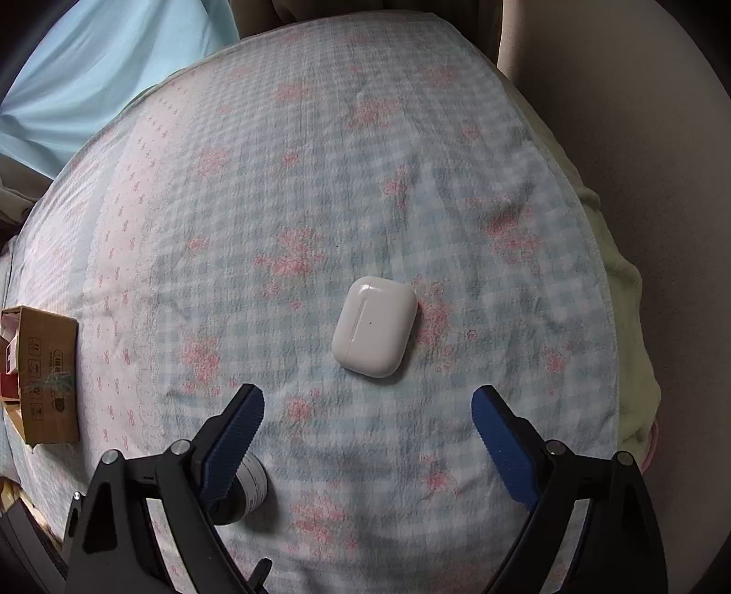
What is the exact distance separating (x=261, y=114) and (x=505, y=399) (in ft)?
1.139

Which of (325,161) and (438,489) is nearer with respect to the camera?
(438,489)

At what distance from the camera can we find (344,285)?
0.612ft

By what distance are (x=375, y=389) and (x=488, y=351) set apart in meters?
0.074

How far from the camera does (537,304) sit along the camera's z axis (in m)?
0.162

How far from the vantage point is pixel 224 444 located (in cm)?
7.6

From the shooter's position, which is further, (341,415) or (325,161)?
(325,161)

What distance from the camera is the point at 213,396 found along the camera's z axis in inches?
7.27

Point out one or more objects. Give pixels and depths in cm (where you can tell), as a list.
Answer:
- jar [249,485]: 14.5 cm
- white earbud case [375,326]: 16.3 cm
- brown cardboard box [44,375]

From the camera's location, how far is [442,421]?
0.525 ft

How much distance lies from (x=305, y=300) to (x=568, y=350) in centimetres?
18.3

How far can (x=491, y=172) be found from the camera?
18.6 centimetres

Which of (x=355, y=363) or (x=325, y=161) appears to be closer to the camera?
(x=355, y=363)

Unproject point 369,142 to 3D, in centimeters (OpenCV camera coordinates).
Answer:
(0.3, -14.4, 20.7)

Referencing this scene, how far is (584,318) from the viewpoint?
0.150 meters

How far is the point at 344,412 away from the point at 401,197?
0.153 m

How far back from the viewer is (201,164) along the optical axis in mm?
229

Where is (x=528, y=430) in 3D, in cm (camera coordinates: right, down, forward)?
(5.4, 3.9, 7.7)
